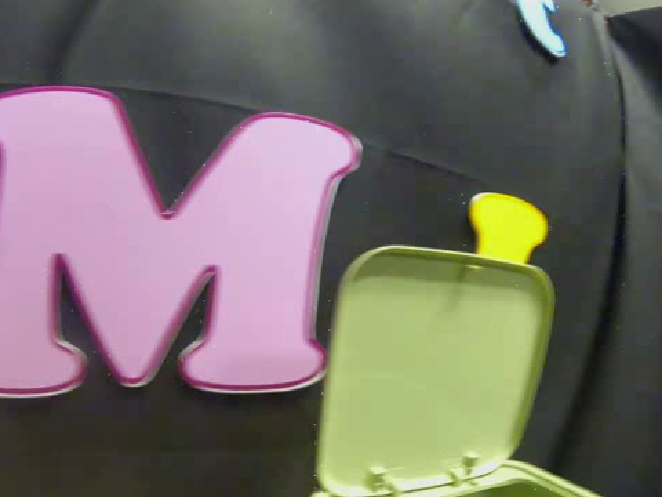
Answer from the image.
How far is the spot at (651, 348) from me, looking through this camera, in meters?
0.561 meters
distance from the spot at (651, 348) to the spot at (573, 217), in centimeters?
27.4 centimeters
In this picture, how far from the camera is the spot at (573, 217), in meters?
0.580 meters
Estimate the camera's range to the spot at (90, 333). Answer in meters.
0.338 meters
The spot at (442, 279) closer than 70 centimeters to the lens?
Yes
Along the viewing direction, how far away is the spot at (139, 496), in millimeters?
368 millimeters
